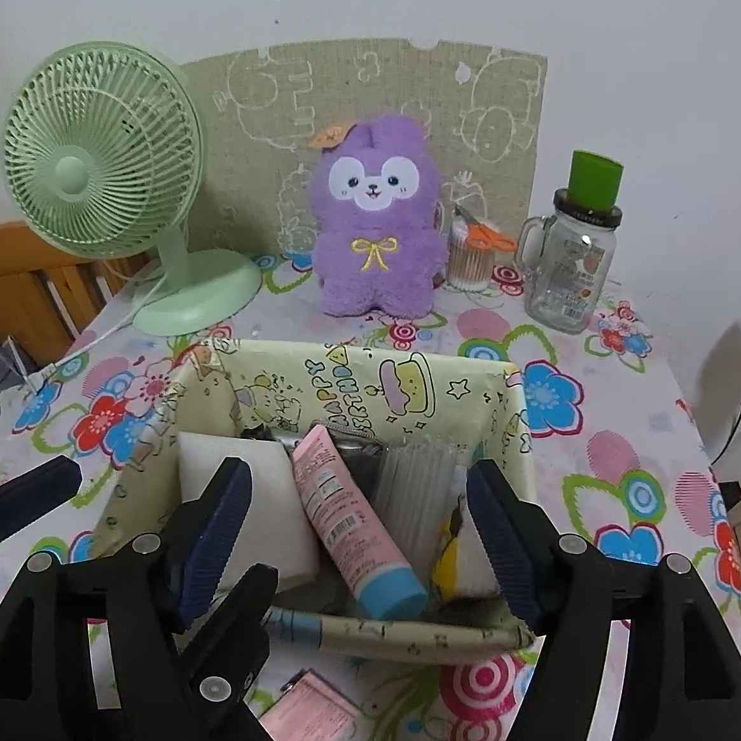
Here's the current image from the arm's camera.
Query: Test: the purple plush bunny width greater than 2.5 inches? (yes/no)
Result: Yes
Query: Quick one: depth of the purple plush bunny, in inches? Digits only.
Result: 14.6
